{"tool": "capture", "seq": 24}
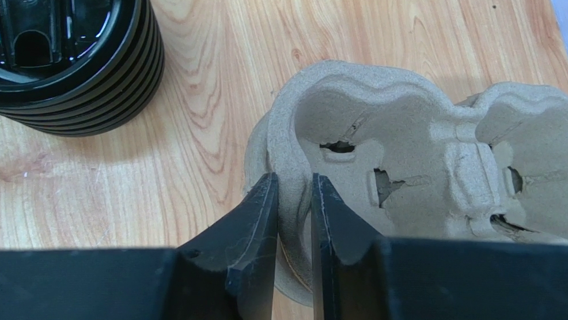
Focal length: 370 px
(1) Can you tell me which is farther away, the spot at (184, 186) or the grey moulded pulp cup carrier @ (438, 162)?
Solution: spot at (184, 186)
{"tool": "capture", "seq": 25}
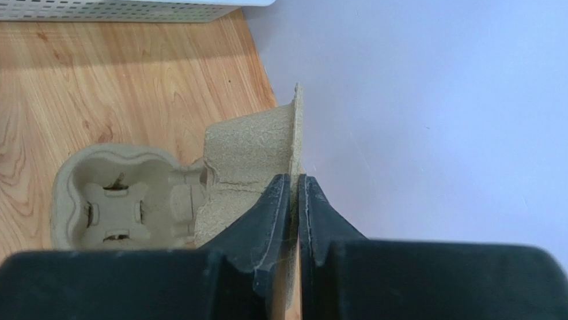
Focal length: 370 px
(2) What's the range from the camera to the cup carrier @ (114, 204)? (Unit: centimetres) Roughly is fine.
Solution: 35
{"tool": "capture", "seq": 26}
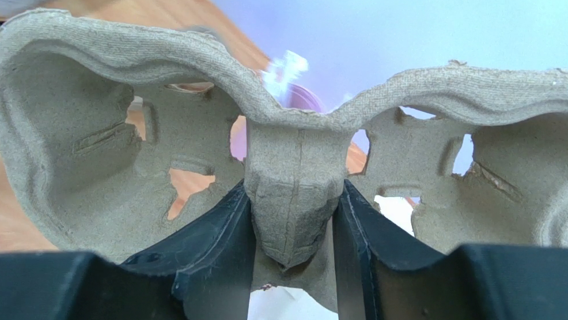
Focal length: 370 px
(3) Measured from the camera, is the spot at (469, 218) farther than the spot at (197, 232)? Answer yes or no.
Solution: yes
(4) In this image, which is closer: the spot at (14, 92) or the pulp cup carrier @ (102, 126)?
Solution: spot at (14, 92)
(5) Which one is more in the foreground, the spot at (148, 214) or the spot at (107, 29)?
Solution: spot at (107, 29)
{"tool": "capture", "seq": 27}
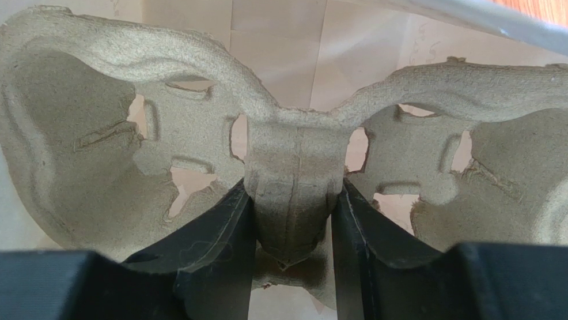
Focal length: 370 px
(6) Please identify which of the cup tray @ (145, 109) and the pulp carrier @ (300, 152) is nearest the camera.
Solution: pulp carrier
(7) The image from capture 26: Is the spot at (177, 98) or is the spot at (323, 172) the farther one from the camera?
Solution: spot at (177, 98)
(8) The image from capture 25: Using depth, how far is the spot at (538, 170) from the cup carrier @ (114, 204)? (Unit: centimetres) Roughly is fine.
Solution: 38
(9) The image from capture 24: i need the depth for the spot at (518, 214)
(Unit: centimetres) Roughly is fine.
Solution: 24
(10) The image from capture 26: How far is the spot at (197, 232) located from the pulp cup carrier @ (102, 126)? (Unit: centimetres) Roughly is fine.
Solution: 9
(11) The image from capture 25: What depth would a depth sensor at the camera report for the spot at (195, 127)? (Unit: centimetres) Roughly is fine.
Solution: 44
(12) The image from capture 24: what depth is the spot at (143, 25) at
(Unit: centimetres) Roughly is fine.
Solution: 15
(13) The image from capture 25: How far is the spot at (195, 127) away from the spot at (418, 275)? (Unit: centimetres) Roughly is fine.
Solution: 43
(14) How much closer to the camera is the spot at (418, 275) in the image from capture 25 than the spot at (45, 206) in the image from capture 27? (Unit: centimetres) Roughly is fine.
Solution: 10
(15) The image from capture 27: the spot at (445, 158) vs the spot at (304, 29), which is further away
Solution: spot at (304, 29)
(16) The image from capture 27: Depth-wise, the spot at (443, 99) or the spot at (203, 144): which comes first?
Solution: spot at (443, 99)
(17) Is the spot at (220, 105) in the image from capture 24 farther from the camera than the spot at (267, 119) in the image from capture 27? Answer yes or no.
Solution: yes
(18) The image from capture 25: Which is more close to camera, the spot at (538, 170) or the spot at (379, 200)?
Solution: spot at (538, 170)
